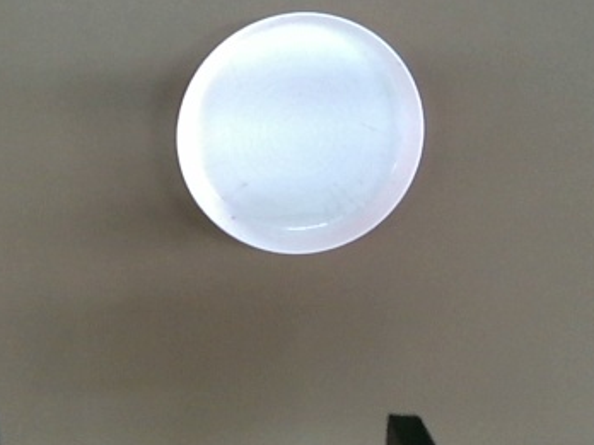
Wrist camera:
### Depth to point (x=436, y=329), please.
Somewhere near 59.0 cm.

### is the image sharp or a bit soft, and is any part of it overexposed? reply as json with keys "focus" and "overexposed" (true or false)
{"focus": "a bit soft", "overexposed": true}

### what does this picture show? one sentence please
a round white plate or shallow dish sits on a plain brownish-grey surface, with a small dark thing poking in at the bottom edge.

